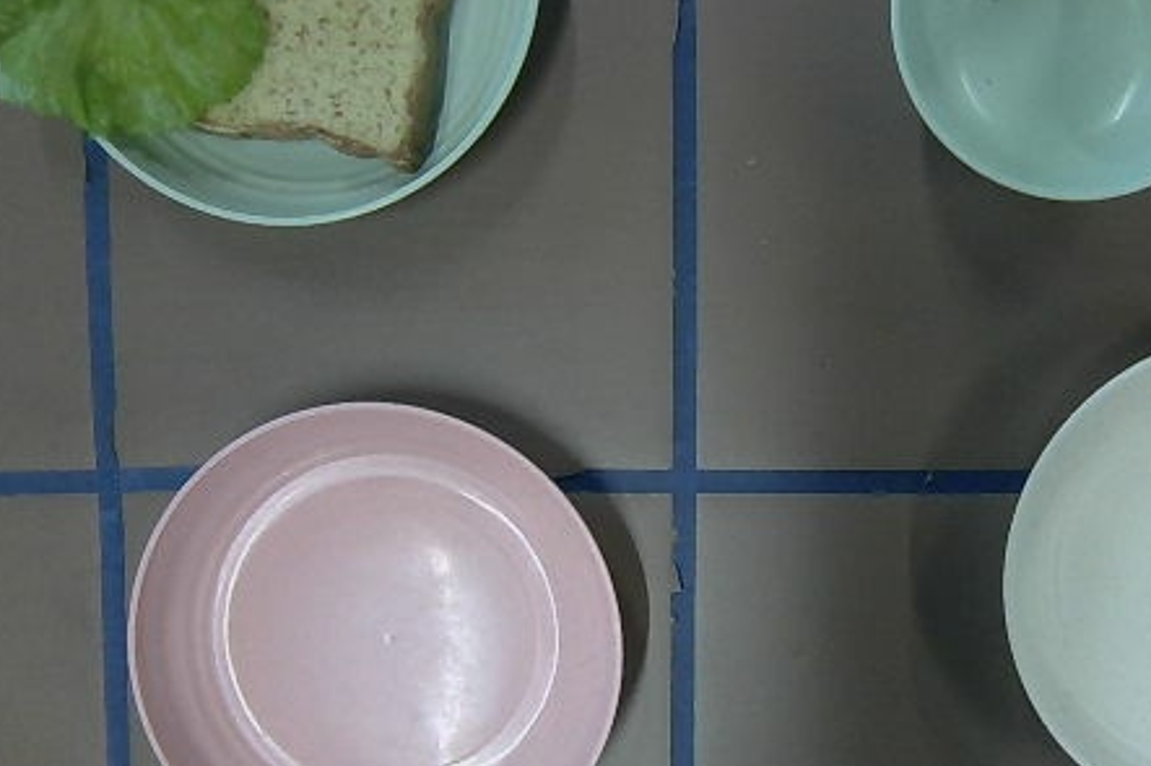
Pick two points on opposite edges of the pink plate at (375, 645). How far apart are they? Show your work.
Actual span ≈ 20.8 cm
Opposite edges: (131, 647), (622, 647)
Span in pixels = 622 − 131 = 491 px
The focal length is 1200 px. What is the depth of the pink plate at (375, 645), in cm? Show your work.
Distance from the camera = focal length × actual span / span in pixels = 1200 × 20.8 / 491 = 50.8 cm
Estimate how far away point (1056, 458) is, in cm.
47.5
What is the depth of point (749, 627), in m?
0.513
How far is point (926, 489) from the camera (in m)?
0.506
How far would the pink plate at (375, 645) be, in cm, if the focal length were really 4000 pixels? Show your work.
Distance from the camera = focal length × actual span / span in pixels = 4000 × 20.8 / 491 = 169.5 cm
